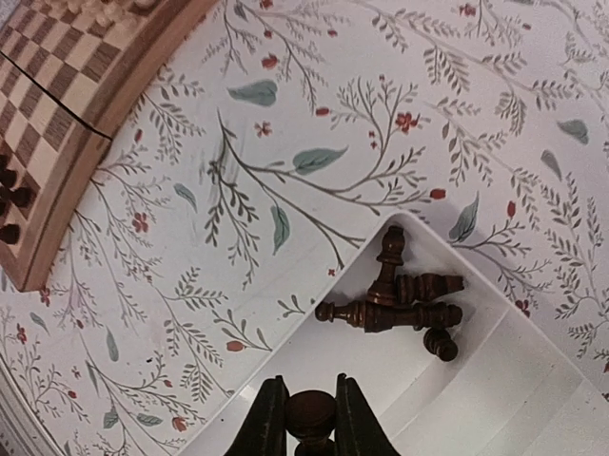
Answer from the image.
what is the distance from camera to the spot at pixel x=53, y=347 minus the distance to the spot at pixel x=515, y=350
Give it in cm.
3.8
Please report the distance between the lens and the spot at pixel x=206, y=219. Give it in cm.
19.3
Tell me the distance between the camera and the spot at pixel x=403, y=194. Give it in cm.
18.1
